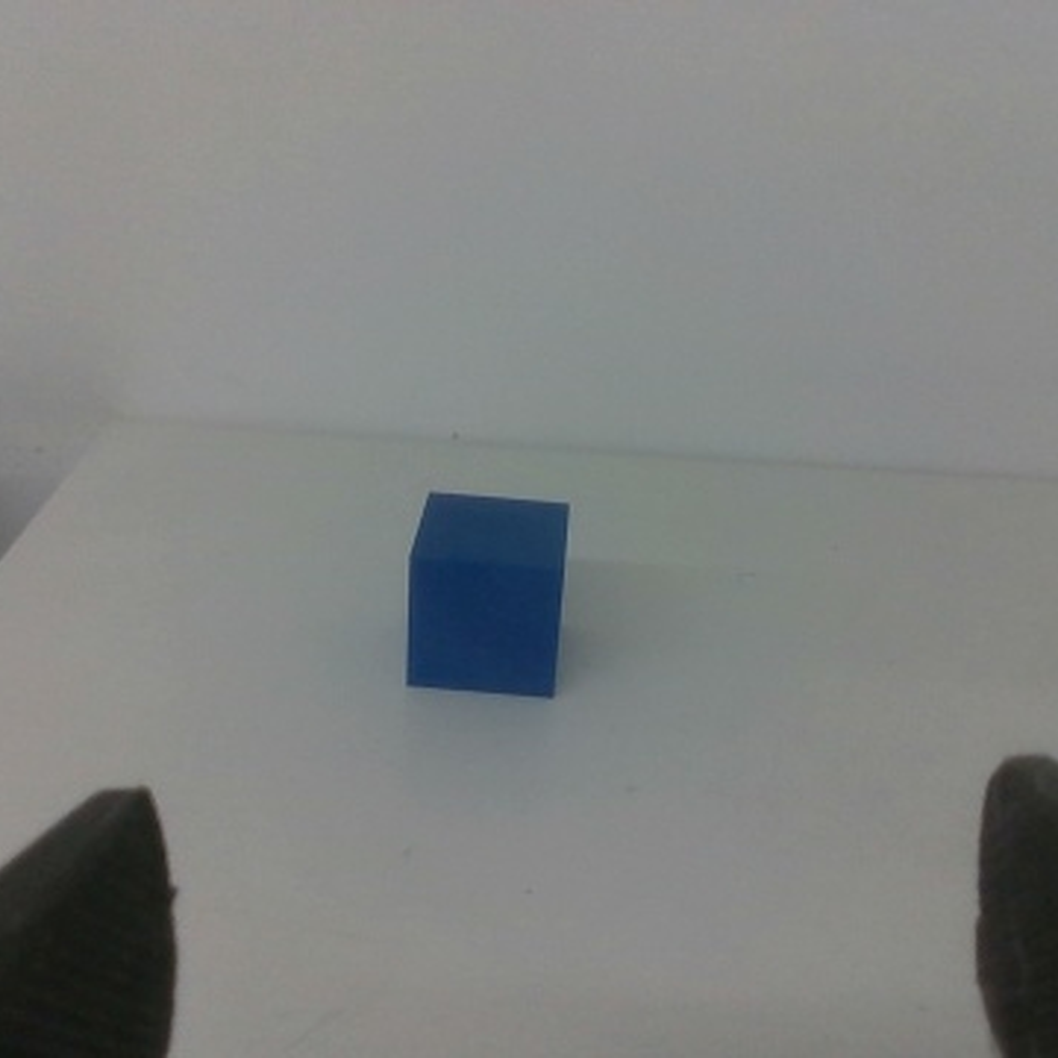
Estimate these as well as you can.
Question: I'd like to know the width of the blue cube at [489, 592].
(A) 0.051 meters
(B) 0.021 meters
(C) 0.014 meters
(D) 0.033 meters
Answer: (A)

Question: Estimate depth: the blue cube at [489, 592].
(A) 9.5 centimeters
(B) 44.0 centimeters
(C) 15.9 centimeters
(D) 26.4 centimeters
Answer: (B)

